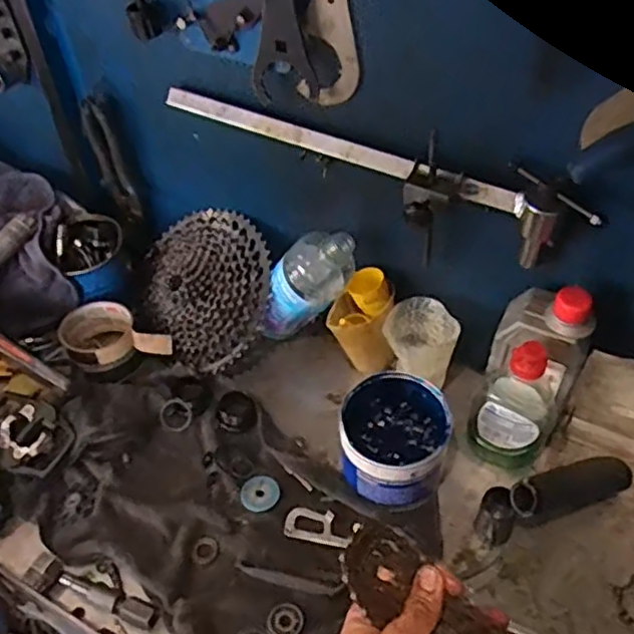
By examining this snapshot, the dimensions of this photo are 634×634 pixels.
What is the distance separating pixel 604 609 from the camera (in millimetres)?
574

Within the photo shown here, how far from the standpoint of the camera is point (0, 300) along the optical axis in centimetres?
75.8

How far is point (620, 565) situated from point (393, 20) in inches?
20.20

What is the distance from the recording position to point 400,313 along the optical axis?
710 mm

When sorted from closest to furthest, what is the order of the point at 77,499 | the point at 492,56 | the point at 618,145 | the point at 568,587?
the point at 618,145, the point at 492,56, the point at 568,587, the point at 77,499

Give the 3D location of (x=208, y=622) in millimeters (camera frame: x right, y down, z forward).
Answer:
(-92, 258, 562)

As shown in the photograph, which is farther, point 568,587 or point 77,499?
point 77,499

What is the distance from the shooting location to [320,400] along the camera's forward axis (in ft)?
2.428

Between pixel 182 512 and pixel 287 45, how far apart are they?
43.9 centimetres

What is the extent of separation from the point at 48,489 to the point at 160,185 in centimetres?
36.5

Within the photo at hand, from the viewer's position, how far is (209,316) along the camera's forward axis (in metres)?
0.739

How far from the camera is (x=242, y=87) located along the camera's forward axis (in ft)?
2.135

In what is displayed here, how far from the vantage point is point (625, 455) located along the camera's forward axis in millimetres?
664

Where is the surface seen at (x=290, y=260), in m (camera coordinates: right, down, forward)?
(-0.028, -0.060, 0.702)

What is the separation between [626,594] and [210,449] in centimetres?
40.9

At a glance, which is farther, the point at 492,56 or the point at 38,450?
the point at 38,450

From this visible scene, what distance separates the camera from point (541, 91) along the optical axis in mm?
513

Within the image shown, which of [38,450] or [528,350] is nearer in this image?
[528,350]

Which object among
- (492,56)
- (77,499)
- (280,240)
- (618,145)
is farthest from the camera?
(280,240)

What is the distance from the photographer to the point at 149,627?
22.45 inches

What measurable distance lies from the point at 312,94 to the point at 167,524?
422 millimetres

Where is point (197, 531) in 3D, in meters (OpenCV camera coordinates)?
(-0.113, 0.202, 0.629)

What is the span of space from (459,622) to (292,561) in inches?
7.05
